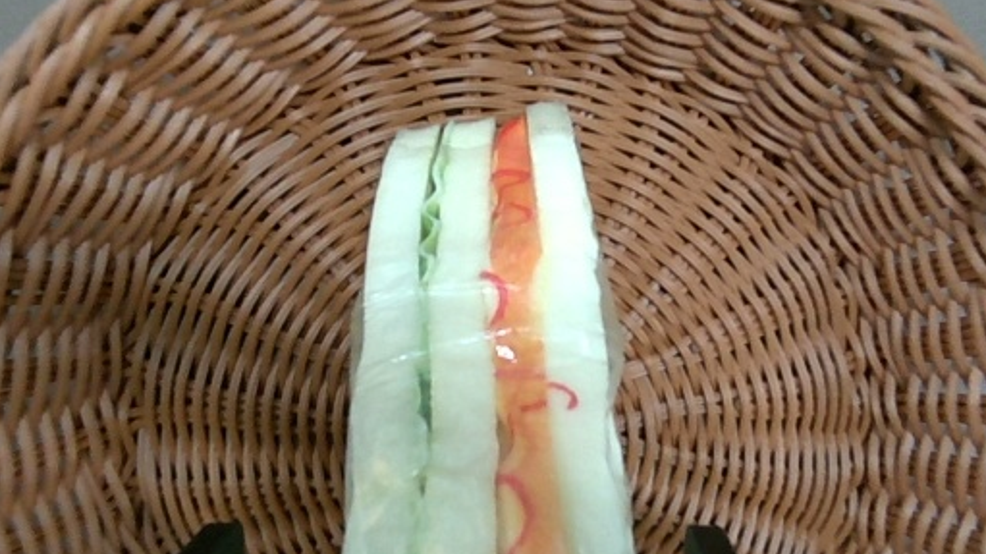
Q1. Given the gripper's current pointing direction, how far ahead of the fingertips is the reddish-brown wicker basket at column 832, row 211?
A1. 6.5 cm more.

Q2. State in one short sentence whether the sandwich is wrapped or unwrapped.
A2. The sandwich is wrapped in clear plastic.

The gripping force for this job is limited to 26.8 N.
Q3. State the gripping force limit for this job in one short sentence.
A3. The gripping force limit is 26.8 N.

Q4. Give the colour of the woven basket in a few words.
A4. Reddish brown

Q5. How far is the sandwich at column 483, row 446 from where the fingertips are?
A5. The gap is 4.5 cm.

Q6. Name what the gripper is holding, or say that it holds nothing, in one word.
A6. Nothing

